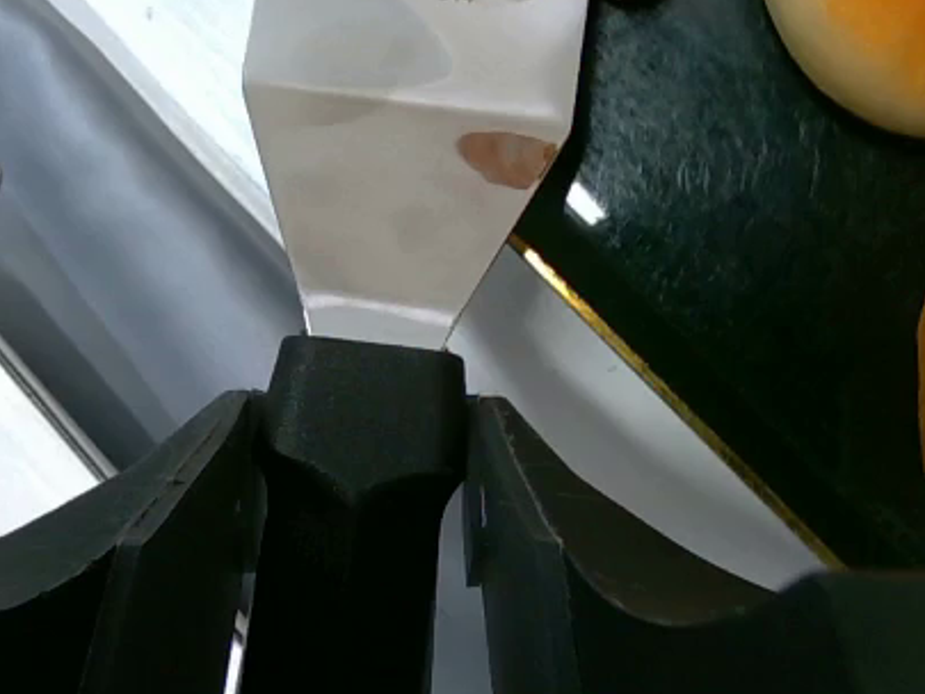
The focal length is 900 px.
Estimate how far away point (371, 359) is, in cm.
13.7
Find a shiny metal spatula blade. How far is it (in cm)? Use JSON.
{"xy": [416, 21], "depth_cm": 16.9}
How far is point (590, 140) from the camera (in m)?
0.183
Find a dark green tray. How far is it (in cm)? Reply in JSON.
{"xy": [757, 263], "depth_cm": 17.5}
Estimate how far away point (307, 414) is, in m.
0.130
